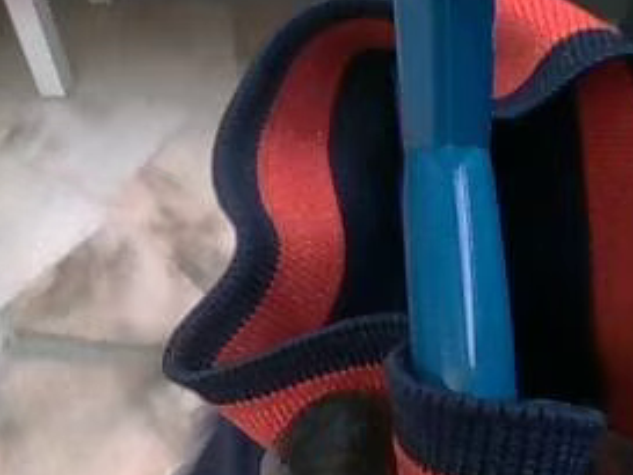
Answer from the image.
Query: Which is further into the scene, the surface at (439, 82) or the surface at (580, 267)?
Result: I think the surface at (580, 267).
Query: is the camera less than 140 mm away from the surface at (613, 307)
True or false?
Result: True.
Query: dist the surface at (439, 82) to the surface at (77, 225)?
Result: Estimated: 1152 mm.
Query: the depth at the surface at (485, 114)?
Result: The surface at (485, 114) sits about 74 mm away.
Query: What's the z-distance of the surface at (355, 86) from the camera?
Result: Looks like 110 mm.
